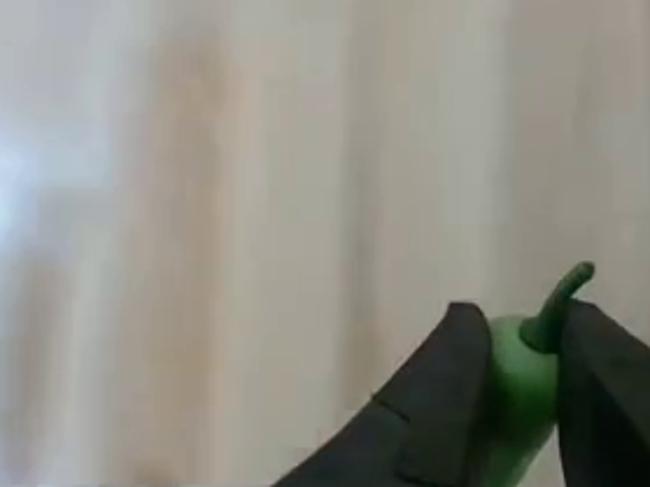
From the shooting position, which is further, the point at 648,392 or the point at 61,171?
the point at 61,171

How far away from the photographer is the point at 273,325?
234 mm

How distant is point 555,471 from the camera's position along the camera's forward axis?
19.6 cm

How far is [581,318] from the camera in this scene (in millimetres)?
96

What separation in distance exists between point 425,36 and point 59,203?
5.38 inches

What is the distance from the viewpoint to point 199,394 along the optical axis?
244 millimetres

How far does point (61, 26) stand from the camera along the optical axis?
0.897ft

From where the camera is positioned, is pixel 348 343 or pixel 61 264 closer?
pixel 348 343

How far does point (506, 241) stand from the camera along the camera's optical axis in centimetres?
20.4

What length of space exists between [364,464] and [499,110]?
0.522 ft

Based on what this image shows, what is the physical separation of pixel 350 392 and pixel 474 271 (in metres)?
0.05

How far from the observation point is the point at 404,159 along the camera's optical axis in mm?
218

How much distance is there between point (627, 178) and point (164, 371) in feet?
0.50

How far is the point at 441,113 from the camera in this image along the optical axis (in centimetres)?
21.3

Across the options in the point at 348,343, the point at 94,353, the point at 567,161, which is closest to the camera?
the point at 567,161

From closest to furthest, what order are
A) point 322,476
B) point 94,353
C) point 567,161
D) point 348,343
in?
point 322,476
point 567,161
point 348,343
point 94,353

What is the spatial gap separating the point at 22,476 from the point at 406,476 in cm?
24.2

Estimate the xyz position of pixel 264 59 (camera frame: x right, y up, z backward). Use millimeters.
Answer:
(-18, 57, -239)

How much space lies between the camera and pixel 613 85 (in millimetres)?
192

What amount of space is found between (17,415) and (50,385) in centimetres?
1.7

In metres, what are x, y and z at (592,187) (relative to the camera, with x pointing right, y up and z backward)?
(0.072, 0.015, -0.194)

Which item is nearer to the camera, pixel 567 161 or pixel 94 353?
pixel 567 161

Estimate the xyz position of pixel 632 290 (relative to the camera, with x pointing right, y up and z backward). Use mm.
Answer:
(81, -12, -189)
